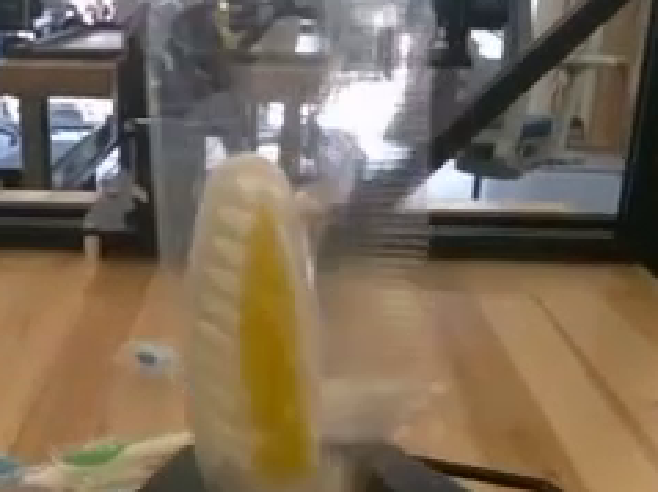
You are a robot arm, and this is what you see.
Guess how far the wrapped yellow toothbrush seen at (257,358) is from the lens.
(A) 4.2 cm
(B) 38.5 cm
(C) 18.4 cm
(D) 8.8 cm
(D)

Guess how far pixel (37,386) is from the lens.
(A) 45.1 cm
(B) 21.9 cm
(A)

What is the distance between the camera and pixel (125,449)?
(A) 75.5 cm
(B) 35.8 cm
(B)

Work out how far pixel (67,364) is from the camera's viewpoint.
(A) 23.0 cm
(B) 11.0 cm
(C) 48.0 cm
(C)

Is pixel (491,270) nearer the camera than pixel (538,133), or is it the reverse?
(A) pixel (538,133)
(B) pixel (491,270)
(B)

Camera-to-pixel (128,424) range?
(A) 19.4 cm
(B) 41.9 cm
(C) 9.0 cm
(B)

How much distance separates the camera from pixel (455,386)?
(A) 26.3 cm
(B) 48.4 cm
(B)

